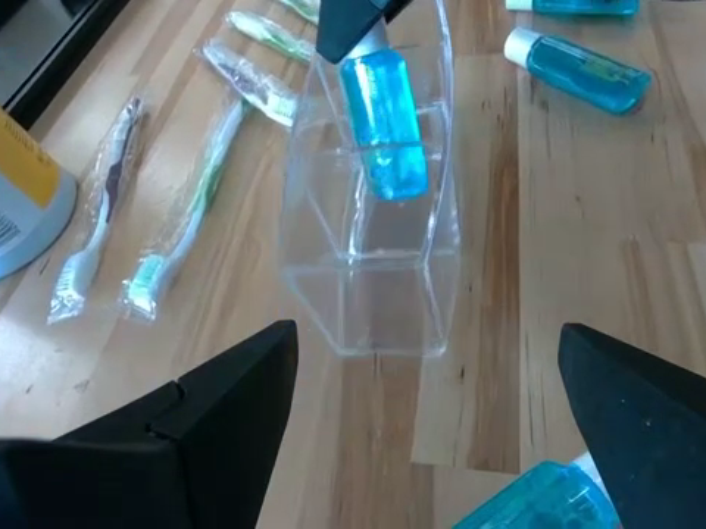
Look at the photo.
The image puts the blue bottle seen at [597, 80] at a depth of 0.283 m.
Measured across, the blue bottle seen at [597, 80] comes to 0.028 m.
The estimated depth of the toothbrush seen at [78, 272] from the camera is 0.293 m.
